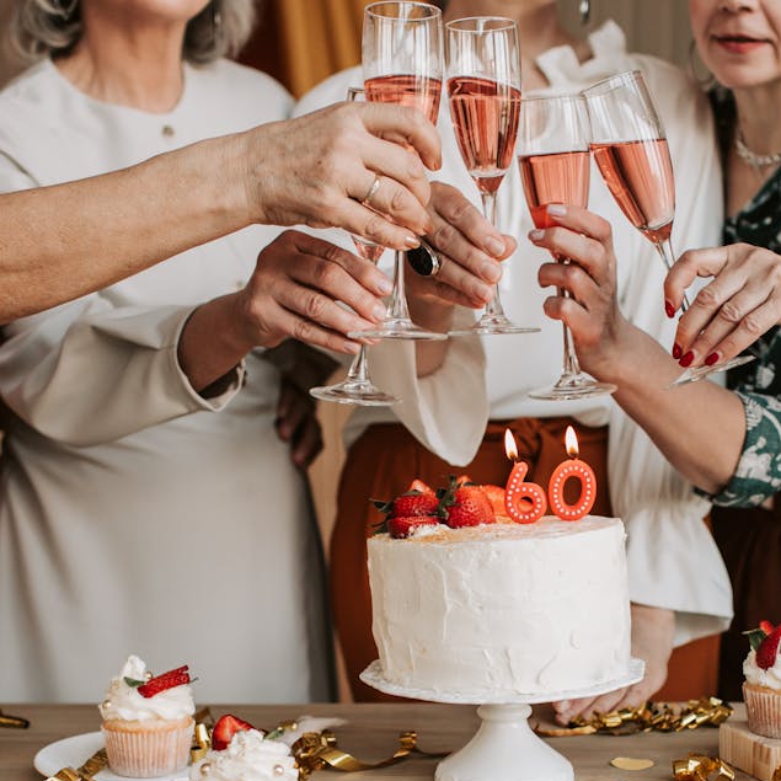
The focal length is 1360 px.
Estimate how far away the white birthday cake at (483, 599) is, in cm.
141.4
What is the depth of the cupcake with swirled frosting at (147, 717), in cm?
140.0
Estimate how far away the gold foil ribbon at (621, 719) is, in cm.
164.8
